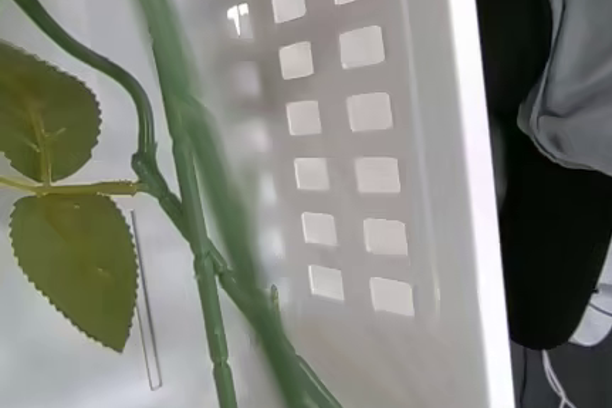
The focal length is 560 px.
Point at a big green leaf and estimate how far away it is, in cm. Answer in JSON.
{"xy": [88, 260], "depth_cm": 17.1}
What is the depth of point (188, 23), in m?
0.235
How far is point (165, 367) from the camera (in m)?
0.228
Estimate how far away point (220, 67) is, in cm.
24.4
